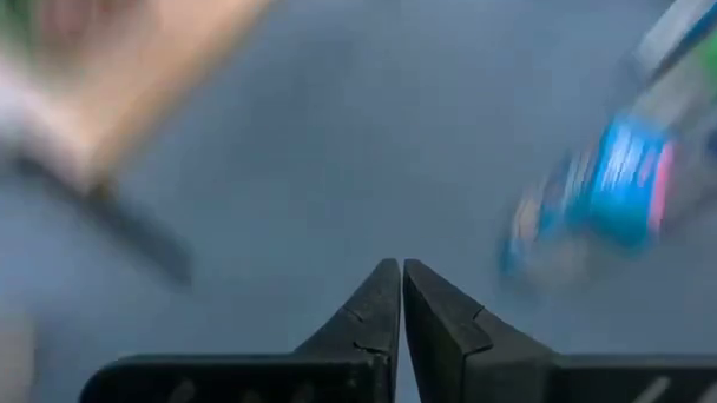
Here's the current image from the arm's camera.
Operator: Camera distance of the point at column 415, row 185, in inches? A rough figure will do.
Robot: Somewhere near 13 in.
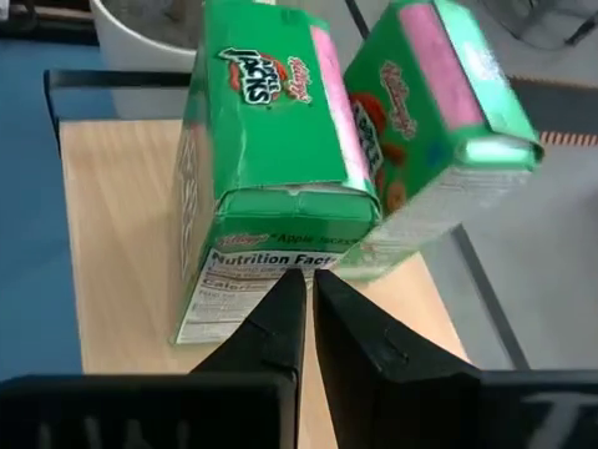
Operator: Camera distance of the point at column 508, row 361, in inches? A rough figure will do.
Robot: Somewhere near 58 in.
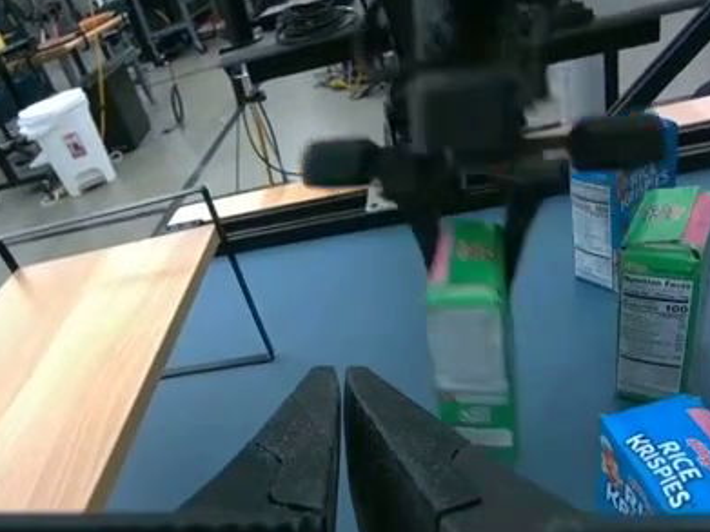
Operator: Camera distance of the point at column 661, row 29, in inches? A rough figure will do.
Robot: Somewhere near 37 in.
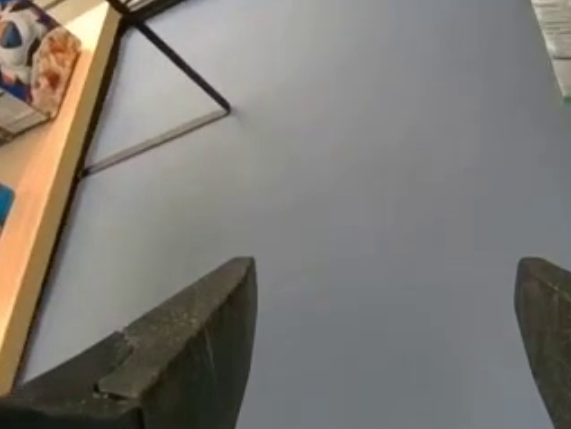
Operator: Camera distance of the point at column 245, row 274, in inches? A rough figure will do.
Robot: Somewhere near 4 in.
